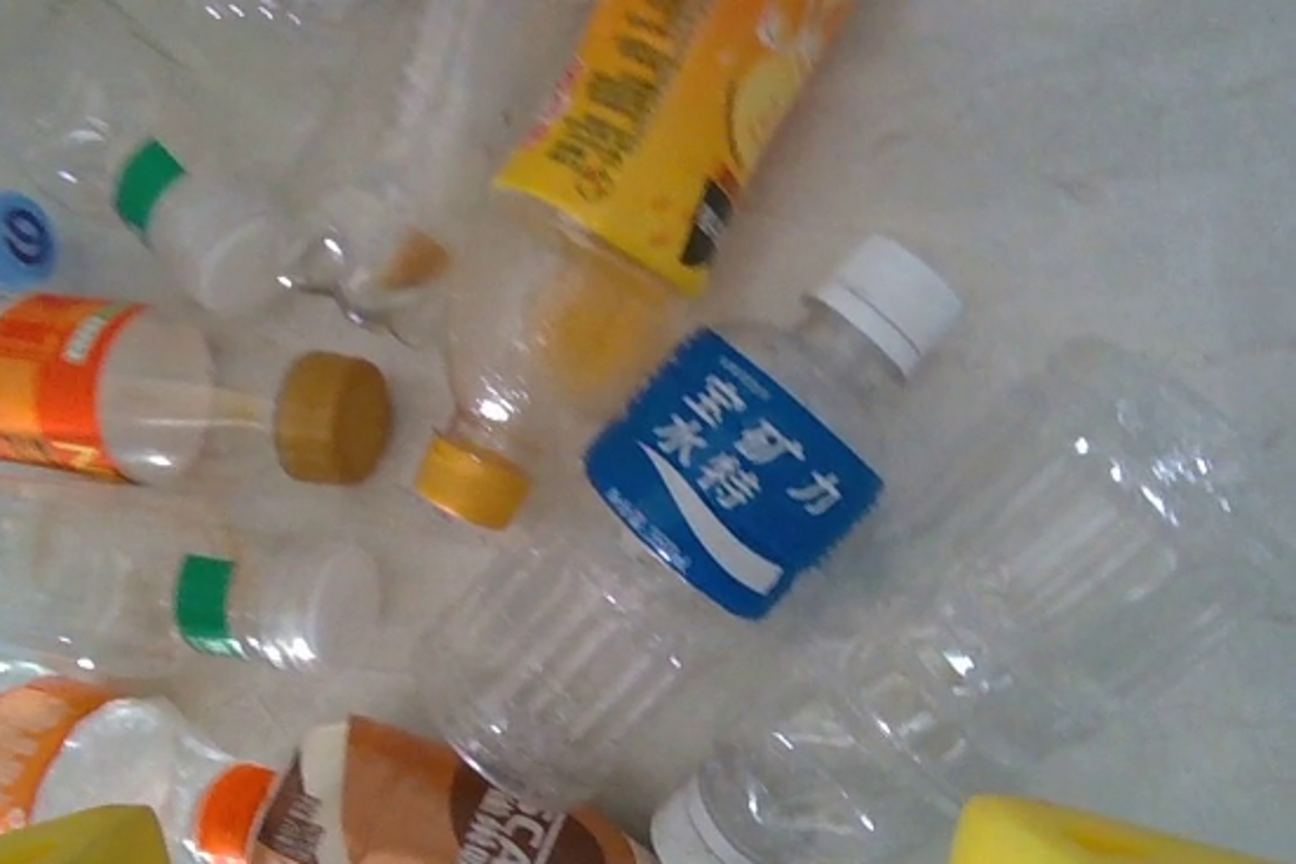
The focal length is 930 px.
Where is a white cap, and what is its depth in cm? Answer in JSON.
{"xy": [883, 287], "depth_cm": 21.0}
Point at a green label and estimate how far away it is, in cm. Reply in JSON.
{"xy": [205, 581], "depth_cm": 26.8}
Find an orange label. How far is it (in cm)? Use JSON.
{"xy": [1, 367], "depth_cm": 28.0}
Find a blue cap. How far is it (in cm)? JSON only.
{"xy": [5, 245], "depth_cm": 31.1}
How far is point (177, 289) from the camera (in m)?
0.322
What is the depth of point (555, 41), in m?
0.257
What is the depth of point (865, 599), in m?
0.247
